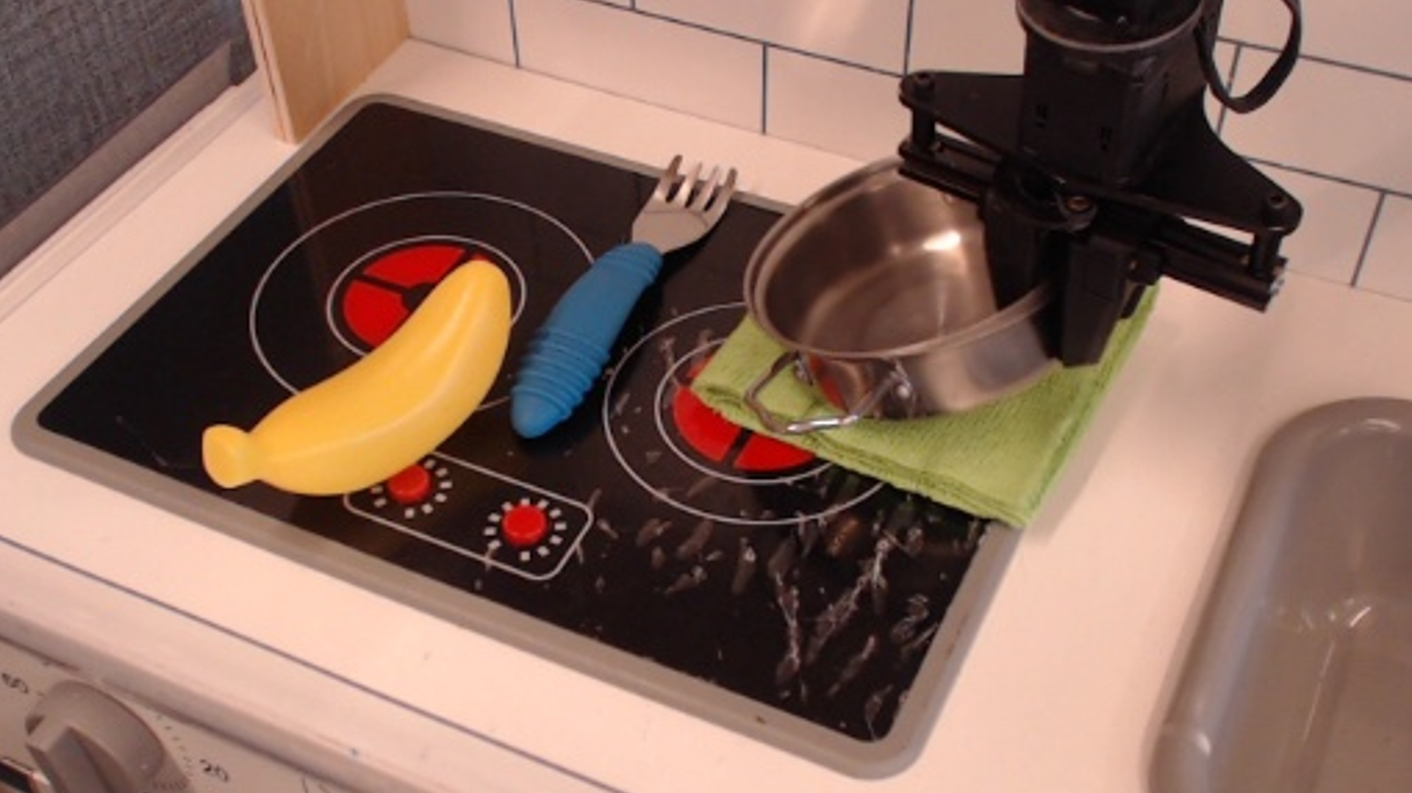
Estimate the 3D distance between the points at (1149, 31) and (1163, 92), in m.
0.031
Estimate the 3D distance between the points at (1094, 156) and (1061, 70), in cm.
2.4
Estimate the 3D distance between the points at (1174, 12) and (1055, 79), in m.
0.031
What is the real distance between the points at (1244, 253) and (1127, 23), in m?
0.074
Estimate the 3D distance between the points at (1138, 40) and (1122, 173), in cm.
4.0
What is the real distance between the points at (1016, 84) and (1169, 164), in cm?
4.5
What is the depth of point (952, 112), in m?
0.414
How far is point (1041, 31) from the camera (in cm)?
36.3
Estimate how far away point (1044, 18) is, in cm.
36.4
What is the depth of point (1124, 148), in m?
0.384
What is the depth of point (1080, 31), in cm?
36.0
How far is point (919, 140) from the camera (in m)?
0.433
